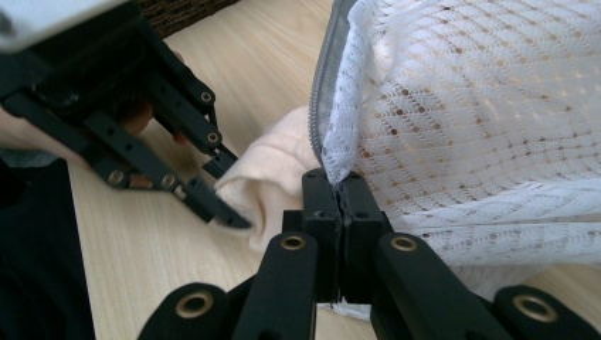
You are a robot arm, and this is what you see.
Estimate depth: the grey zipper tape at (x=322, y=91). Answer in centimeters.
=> About 11.2 cm.
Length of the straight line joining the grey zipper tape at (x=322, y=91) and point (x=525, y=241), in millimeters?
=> About 87 mm.
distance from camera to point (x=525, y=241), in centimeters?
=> About 10.4 cm.
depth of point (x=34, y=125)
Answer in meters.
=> About 0.133 m.
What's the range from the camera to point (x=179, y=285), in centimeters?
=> About 18.2 cm.
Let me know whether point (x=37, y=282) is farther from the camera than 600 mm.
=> No.
